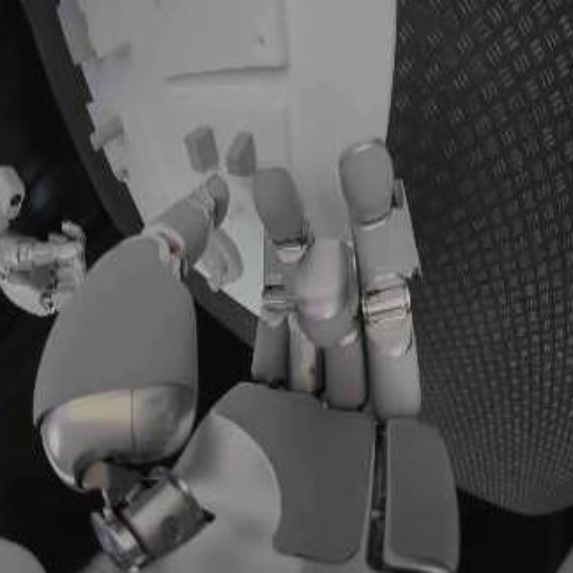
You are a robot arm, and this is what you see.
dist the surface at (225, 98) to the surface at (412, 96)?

approx. 0.107 m

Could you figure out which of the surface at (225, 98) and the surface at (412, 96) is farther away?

the surface at (225, 98)

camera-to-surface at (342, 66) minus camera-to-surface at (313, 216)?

approx. -0.067 m

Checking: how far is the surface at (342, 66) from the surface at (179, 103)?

approx. 0.126 m

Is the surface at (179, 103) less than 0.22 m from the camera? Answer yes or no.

yes

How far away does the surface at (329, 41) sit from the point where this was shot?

approx. 0.090 m

